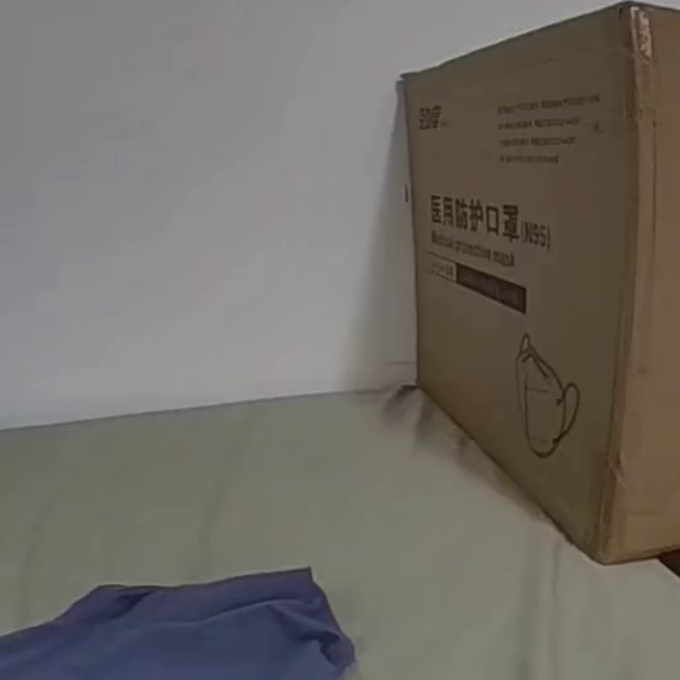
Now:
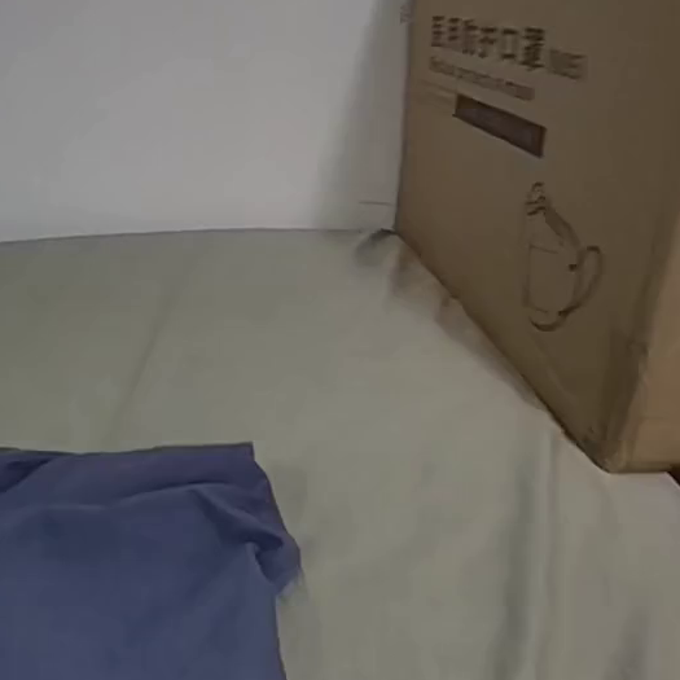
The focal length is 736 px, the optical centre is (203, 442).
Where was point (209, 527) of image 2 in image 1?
[281, 631]
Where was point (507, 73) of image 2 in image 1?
[493, 243]
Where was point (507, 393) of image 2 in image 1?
[517, 512]
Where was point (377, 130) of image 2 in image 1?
[394, 298]
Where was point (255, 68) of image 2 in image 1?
[285, 254]
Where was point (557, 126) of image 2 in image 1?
[534, 286]
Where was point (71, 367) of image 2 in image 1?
[155, 521]
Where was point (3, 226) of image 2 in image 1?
[76, 404]
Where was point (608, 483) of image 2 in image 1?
[602, 573]
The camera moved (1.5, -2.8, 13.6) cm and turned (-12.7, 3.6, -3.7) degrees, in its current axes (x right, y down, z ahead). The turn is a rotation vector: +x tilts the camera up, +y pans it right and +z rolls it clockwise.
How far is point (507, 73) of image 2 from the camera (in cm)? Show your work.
Match in image 1: (493, 243)
Lens distortion: too large to triangulate
Depth by eye: about 62.5 cm
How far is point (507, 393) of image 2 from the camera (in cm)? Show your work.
Match in image 1: (517, 512)
Lens distortion: too large to triangulate
Depth by eye: about 61.9 cm
